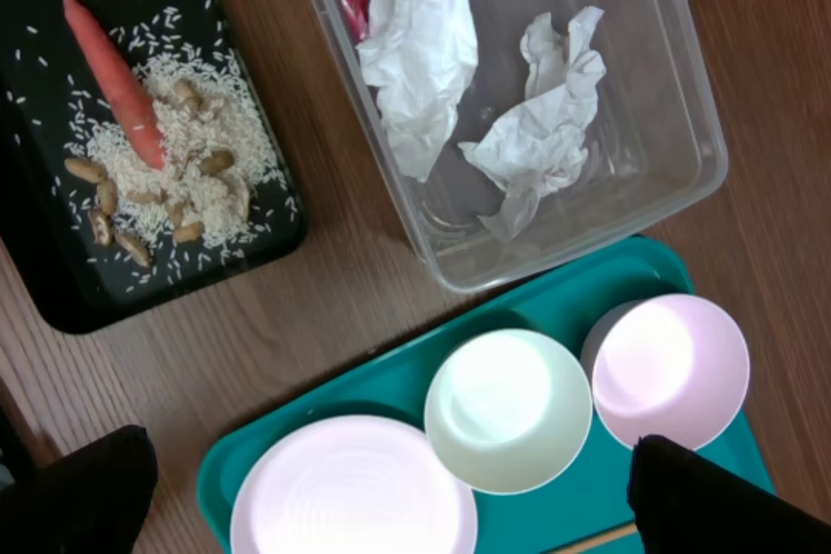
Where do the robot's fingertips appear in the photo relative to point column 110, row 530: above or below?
The robot's fingertips appear above point column 110, row 530 in the photo.
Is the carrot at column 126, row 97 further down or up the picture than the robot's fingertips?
In the picture, the carrot at column 126, row 97 appears further up.
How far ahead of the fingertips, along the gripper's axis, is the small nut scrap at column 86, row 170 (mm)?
268mm from the fingertips.
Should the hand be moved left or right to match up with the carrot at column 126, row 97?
Left!
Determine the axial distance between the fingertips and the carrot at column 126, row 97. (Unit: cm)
That'd be 26.8cm.
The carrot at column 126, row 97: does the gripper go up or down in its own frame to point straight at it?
It's up.
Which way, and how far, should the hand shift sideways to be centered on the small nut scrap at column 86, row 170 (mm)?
213mm to the left, more or less.
